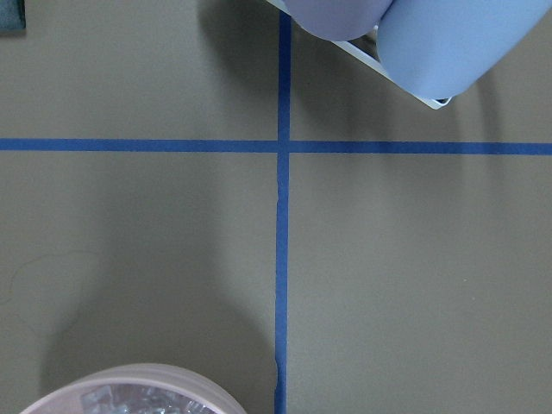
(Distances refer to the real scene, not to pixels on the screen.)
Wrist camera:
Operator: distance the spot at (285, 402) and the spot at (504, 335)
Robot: 20 centimeters
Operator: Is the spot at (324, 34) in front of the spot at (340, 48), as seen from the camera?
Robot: yes
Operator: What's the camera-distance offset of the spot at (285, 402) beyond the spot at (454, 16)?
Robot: 14 centimeters
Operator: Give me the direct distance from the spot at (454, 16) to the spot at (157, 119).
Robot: 23 centimeters
